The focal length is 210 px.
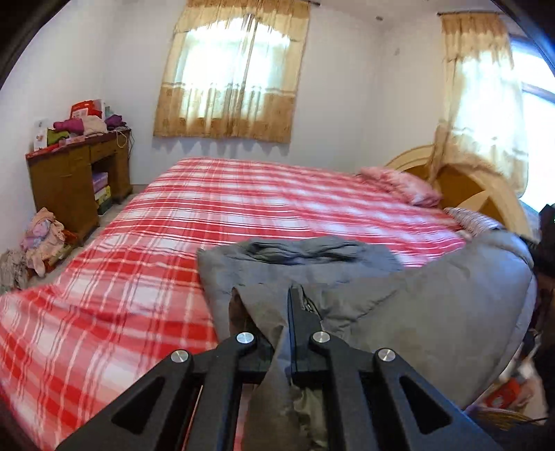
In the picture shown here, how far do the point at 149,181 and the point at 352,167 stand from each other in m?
2.447

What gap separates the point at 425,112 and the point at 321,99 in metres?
1.129

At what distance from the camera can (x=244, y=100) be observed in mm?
1841

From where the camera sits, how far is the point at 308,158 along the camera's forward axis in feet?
7.637

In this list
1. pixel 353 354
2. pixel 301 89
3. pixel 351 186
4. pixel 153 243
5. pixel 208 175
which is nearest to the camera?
pixel 353 354

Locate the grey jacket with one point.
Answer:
(433, 312)

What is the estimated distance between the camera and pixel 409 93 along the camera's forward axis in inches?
58.68

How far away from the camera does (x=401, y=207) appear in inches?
43.94

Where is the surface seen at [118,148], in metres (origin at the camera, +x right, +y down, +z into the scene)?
(-1.622, -0.896, 1.546)

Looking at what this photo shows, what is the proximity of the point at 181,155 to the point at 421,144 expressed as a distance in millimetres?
2417

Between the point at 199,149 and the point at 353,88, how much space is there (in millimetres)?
1879

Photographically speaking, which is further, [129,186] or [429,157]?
[129,186]

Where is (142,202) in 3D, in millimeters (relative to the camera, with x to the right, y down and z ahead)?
(-490, -127, 638)

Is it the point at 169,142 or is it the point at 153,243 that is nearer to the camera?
the point at 153,243

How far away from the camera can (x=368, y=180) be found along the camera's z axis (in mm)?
1459

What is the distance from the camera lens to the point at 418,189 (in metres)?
1.196

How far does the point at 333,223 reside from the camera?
29.23 inches

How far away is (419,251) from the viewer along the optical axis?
67.6 centimetres
